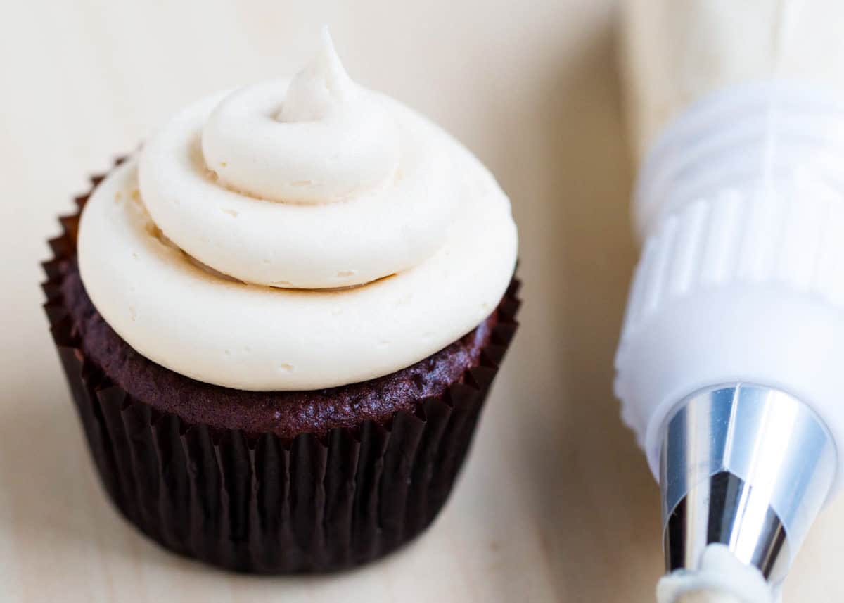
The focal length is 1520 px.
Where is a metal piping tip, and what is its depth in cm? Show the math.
Location: (742, 476)
Opposite edges: (693, 569), (776, 390)
Size in the image = sqrt((776 - 693)^2 + (569 - 390)^2) = 197 px
Actual size ≈ 2.7 cm
Depth = focal length * actual size / size in the image = 1520 * 2.7 / 197 = 20.8 cm
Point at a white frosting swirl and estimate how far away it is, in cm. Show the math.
Location: (298, 238)
Opposite edges: (79, 252), (514, 224)
Size in the image = sqrt((514 - 79)^2 + (252 - 224)^2) = 436 px
Actual size ≈ 6.2 cm
Depth = focal length * actual size / size in the image = 1520 * 6.2 / 436 = 21.6 cm
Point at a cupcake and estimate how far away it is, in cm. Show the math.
Location: (284, 321)
Opposite edges: (212, 561), (356, 84)
Size in the image = sqrt((356 - 212)^2 + (561 - 84)^2) = 498 px
Actual size ≈ 7.2 cm
Depth = focal length * actual size / size in the image = 1520 * 7.2 / 498 = 22.0 cm
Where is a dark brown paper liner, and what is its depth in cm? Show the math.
Location: (271, 471)
Opposite edges: (86, 438), (451, 488)
Size in the image = sqrt((451 - 86)^2 + (488 - 438)^2) = 368 px
Actual size ≈ 5.6 cm
Depth = focal length * actual size / size in the image = 1520 * 5.6 / 368 = 23.1 cm
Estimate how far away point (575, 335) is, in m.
0.28
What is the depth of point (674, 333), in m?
0.23
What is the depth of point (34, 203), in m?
0.29
